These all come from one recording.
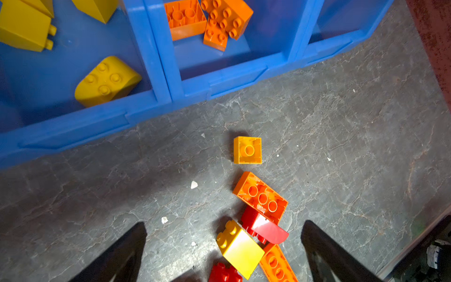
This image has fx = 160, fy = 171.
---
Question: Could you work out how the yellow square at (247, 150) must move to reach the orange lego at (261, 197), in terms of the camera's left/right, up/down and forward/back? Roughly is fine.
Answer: Right: 2 cm / down: 6 cm / back: 0 cm

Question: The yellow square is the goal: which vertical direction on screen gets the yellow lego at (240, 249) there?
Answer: Up

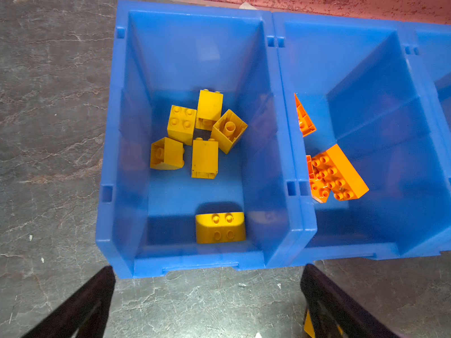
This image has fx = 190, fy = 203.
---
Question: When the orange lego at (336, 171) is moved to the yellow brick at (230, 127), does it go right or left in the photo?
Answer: Left

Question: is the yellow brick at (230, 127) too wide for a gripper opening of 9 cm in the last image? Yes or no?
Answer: No

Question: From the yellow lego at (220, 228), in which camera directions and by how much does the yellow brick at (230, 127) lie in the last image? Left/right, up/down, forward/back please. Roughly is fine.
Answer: Right: 1 cm / up: 11 cm / forward: 1 cm

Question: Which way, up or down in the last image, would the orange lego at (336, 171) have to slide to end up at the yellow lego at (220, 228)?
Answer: Down

